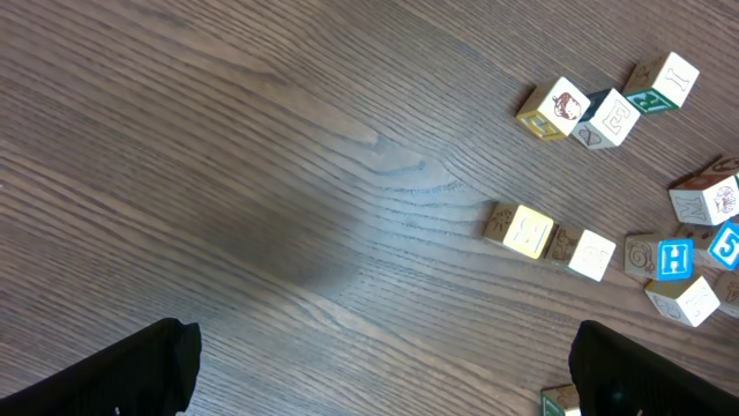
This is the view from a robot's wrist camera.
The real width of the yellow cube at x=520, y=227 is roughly 4.1 centimetres.
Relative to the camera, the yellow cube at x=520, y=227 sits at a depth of 26.1 centimetres.
